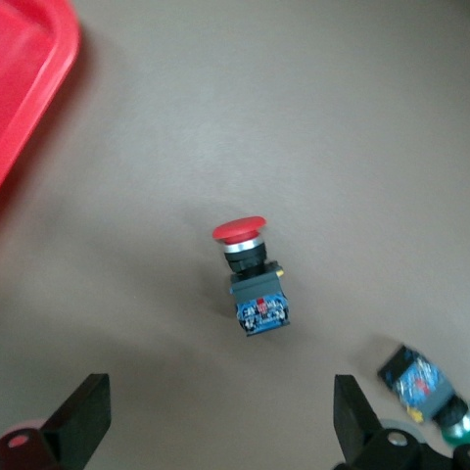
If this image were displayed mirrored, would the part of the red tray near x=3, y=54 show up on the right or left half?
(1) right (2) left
1
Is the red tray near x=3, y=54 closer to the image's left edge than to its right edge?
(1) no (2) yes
2
